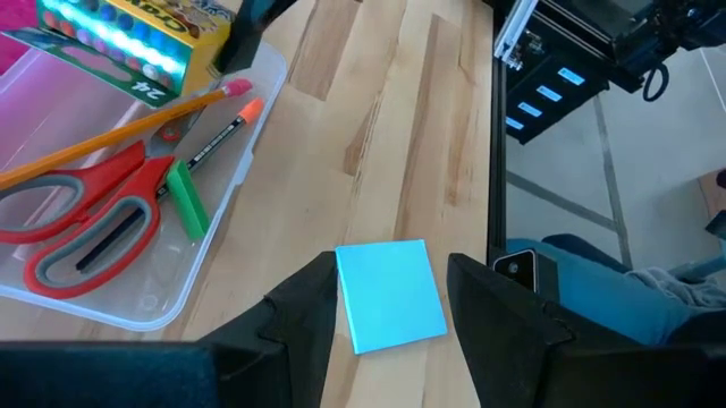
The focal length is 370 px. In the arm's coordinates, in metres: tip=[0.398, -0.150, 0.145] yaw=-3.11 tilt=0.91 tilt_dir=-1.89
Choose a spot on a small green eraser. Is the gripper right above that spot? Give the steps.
Small green eraser: at (187, 197)
Where the gripper would land: (287, 339)
Gap right in the picture ≈ -0.074 m
Gap up in the picture ≈ 0.075 m
Picture right, in the arm's axes = (cos(yaw), sin(yaw)) = (cos(-3.11), sin(-3.11)) = (-1.000, -0.032)
Picture up, in the arm's axes = (-sin(yaw), cos(yaw)) = (0.032, -1.000)
Move = gap right · picture right + gap up · picture up = -0.074 · (-1.000, -0.032) + 0.075 · (0.032, -1.000) = (0.076, -0.073) m
Goal = tip + move = (0.398, -0.150) + (0.076, -0.073) = (0.474, -0.223) m
Length of the move = √(0.076² + (-0.073)²) = 0.105 m
Lined up (within 0.02 m)? 0.105 ≥ 0.02, so no
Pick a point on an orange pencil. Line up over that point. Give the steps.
Orange pencil: at (221, 130)
Where the gripper would land: (287, 339)
Gap right in the picture ≈ -0.065 m
Gap up in the picture ≈ 0.143 m
Picture right, in the arm's axes = (cos(yaw), sin(yaw)) = (cos(-3.11), sin(-3.11)) = (-1.000, -0.032)
Picture up, in the arm's axes = (-sin(yaw), cos(yaw)) = (0.032, -1.000)
Move = gap right · picture right + gap up · picture up = -0.065 · (-1.000, -0.032) + 0.143 · (0.032, -1.000) = (0.070, -0.141) m
Goal = tip + move = (0.398, -0.150) + (0.070, -0.141) = (0.468, -0.291) m
Length of the move = √(0.070² + (-0.141)²) = 0.157 m
Already lined up (within 0.02 m)? 0.157 ≥ 0.02, so no
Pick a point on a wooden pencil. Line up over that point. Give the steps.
Wooden pencil: at (108, 139)
Where the gripper would land: (287, 339)
Gap right in the picture ≈ -0.125 m
Gap up in the picture ≈ 0.104 m
Picture right, in the arm's axes = (cos(yaw), sin(yaw)) = (cos(-3.11), sin(-3.11)) = (-1.000, -0.032)
Picture up, in the arm's axes = (-sin(yaw), cos(yaw)) = (0.032, -1.000)
Move = gap right · picture right + gap up · picture up = -0.125 · (-1.000, -0.032) + 0.104 · (0.032, -1.000) = (0.128, -0.100) m
Goal = tip + move = (0.398, -0.150) + (0.128, -0.100) = (0.526, -0.250) m
Length of the move = √(0.128² + (-0.100)²) = 0.162 m
Already lined up (within 0.02 m)? 0.162 ≥ 0.02, so no
